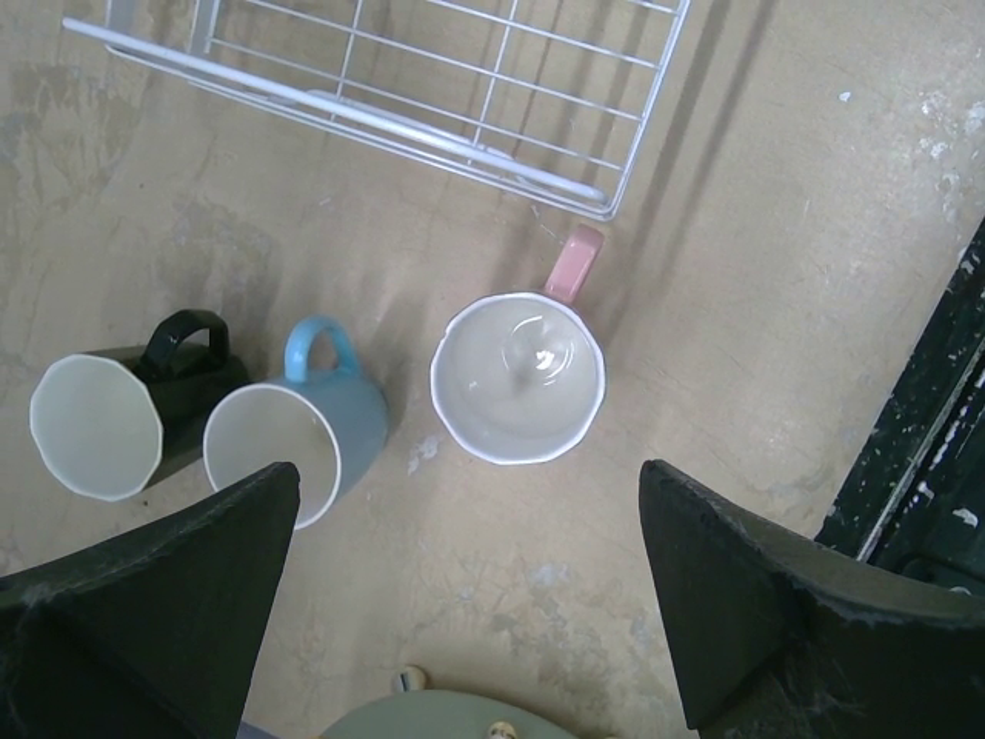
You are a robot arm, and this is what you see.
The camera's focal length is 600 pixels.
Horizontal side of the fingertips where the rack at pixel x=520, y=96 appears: right
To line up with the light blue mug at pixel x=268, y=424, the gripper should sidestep left.
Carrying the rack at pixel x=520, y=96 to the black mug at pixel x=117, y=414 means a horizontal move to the left in the frame.
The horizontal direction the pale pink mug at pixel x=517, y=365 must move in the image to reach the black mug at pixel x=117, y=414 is left.
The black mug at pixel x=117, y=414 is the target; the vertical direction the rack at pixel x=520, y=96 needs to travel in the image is down.
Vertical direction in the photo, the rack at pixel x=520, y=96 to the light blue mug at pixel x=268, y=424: down.
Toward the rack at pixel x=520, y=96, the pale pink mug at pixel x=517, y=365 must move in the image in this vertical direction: up.
